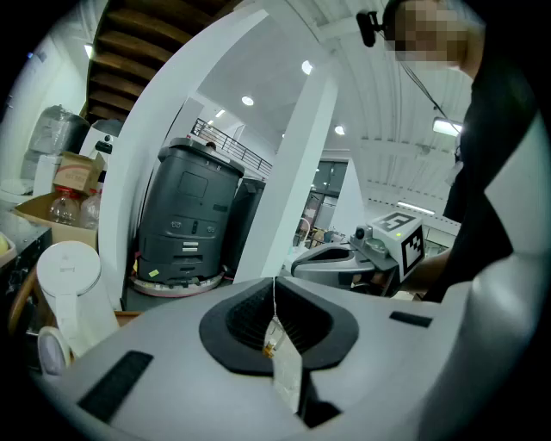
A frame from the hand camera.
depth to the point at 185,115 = 118.8 centimeters
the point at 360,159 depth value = 285.4 centimeters
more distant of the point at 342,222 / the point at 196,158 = the point at 342,222
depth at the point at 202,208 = 73.9 centimeters
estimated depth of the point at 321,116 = 76.1 centimeters
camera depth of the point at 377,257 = 14.9 centimeters
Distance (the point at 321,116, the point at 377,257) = 100.7 centimeters
